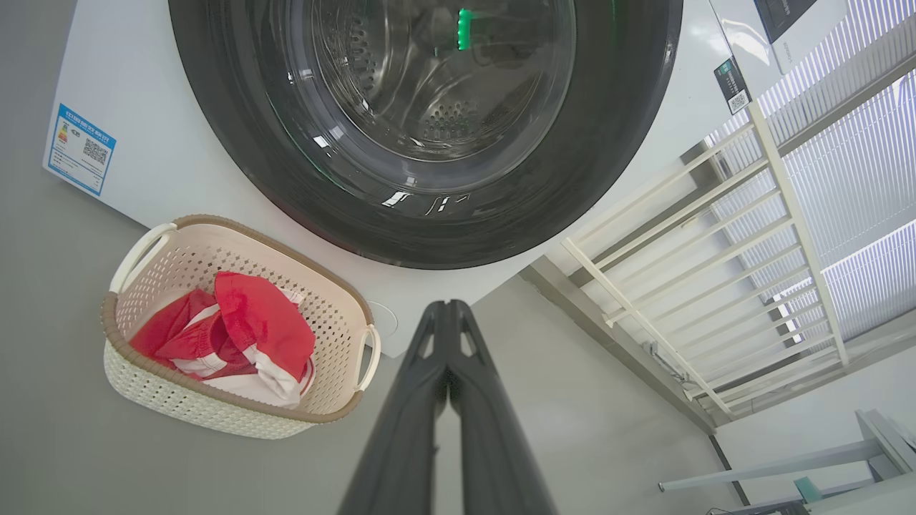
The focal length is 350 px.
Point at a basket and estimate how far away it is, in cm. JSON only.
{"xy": [202, 245], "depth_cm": 44.7}
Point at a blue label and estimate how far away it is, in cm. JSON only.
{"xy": [81, 141], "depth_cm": 40.9}
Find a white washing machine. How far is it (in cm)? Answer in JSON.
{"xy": [408, 133], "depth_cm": 45.5}
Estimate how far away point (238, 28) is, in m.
0.321
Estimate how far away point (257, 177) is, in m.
0.409
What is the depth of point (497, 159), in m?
0.429
